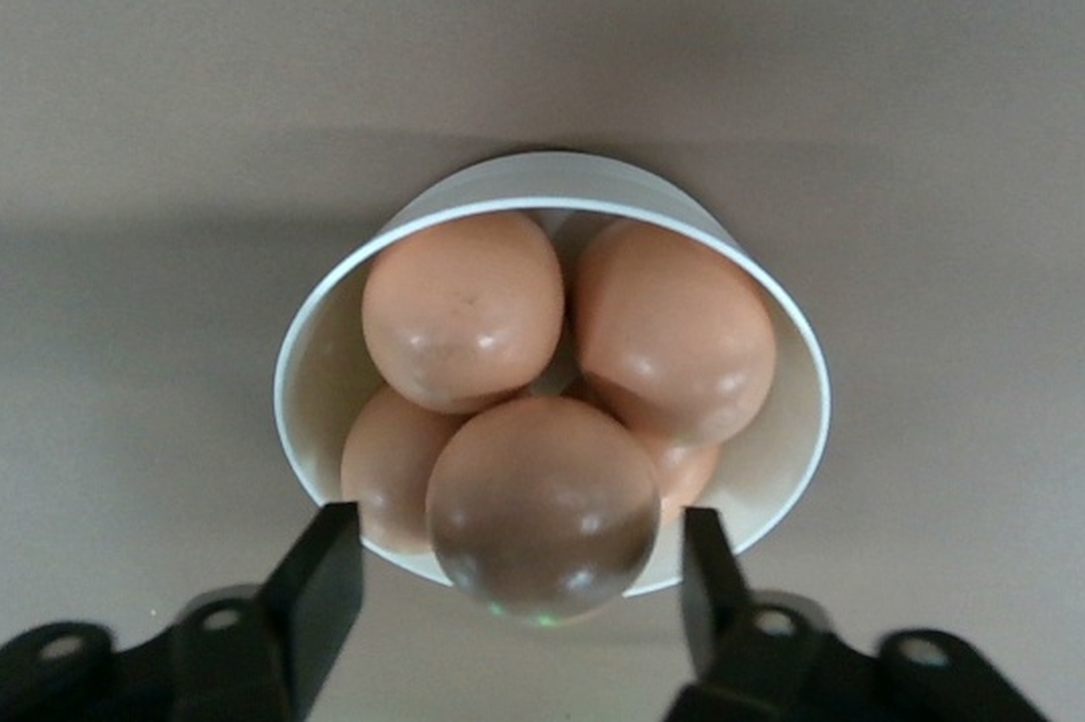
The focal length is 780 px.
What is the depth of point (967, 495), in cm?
25.3
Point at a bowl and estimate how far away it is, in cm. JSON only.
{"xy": [575, 192], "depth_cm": 14.7}
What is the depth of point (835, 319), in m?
0.213
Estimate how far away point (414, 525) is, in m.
0.174
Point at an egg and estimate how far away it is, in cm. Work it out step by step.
Position in the image: (462, 303)
Edge pixels: (367, 348), (562, 283)
Apparent span = sqrt((562 - 367)^2 + (348 - 283)^2) = 206 px
Real span ≈ 4.1 cm
Distance from the camera = focal length * real span / apparent span = 780 * 4.1 / 206 = 15.5 cm
